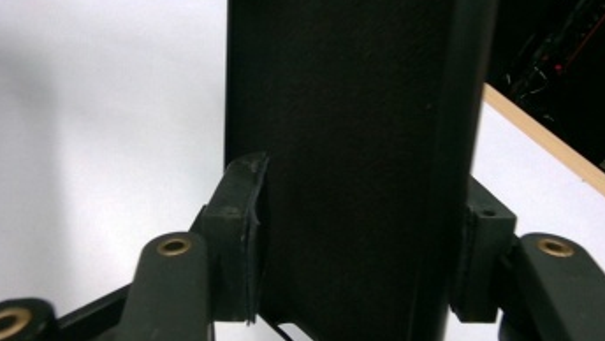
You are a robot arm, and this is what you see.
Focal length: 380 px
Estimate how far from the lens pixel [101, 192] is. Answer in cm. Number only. 21.7
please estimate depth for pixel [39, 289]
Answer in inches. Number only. 6.8
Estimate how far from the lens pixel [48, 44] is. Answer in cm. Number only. 30.7
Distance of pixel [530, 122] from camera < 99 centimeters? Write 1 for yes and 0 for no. 1
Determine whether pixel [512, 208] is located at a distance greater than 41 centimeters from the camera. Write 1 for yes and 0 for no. 0
